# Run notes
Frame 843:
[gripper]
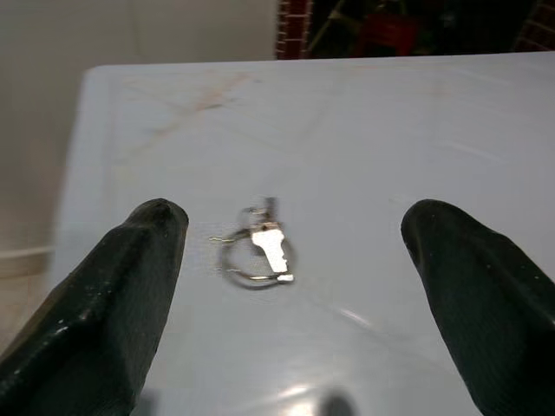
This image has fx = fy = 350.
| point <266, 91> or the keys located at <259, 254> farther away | Point <266, 91> |
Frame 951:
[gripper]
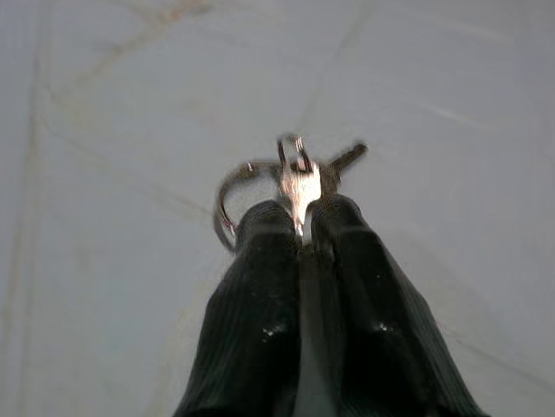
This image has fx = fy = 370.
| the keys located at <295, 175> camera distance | 13.5 cm |
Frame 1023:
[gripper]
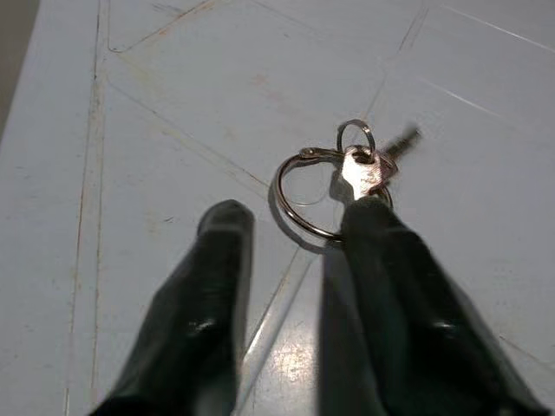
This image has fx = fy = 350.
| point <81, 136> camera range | 11.7 cm |
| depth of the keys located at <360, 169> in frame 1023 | 12.9 cm |
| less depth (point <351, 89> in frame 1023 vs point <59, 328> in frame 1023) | Point <59, 328> in frame 1023 |
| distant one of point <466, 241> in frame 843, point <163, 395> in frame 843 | Point <163, 395> in frame 843 |
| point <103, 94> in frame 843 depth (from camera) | 33.4 cm |
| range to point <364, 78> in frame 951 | 17.7 cm |
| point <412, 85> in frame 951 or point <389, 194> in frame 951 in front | Point <389, 194> in frame 951 |
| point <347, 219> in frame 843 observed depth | 23.1 cm |
